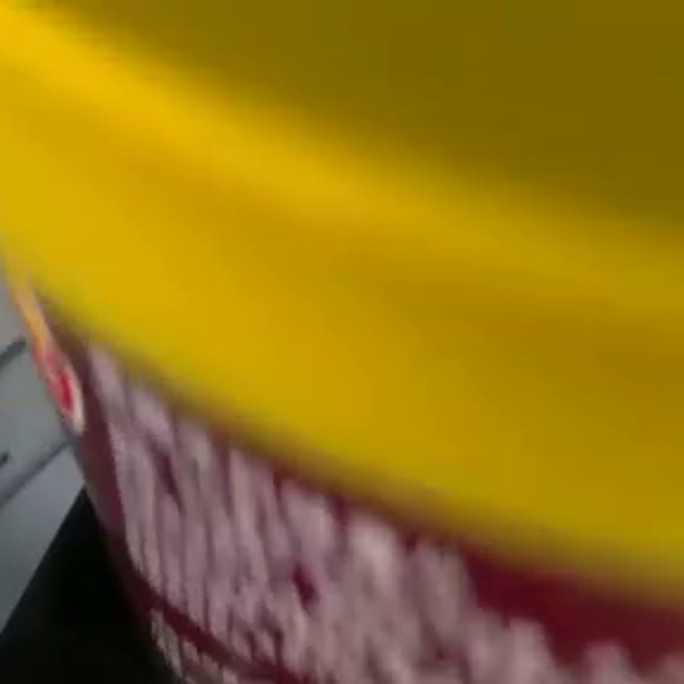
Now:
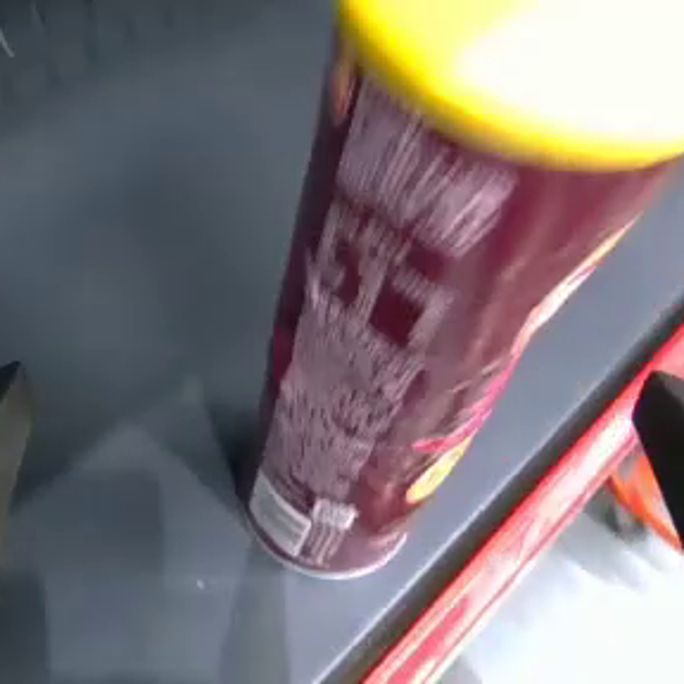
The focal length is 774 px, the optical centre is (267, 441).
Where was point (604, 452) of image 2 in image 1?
out of view
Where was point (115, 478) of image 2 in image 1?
out of view
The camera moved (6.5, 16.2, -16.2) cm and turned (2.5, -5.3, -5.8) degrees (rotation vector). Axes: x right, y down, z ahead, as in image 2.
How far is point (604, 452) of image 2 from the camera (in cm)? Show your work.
Same point in image 1: out of view, so can't triangulate
Depth ≈ 33.5 cm
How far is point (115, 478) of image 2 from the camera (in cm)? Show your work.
Same point in image 1: out of view, so can't triangulate
Depth ≈ 26.9 cm
